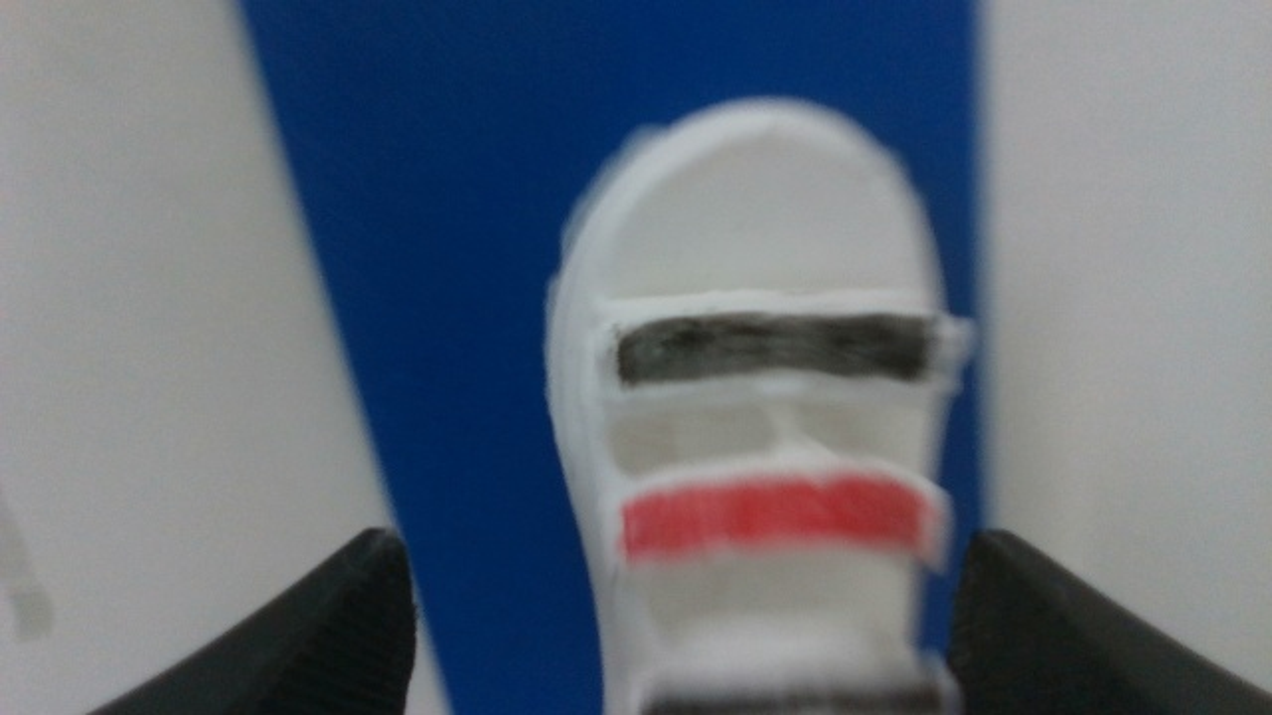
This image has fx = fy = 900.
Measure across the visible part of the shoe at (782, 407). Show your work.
Physical size ≈ 7.5 cm
Opposite edges: (549, 407), (947, 407)
Size in pixels = 947 − 549 = 398 px
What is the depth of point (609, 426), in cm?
15.1
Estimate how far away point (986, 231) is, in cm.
15.9
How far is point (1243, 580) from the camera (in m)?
0.183
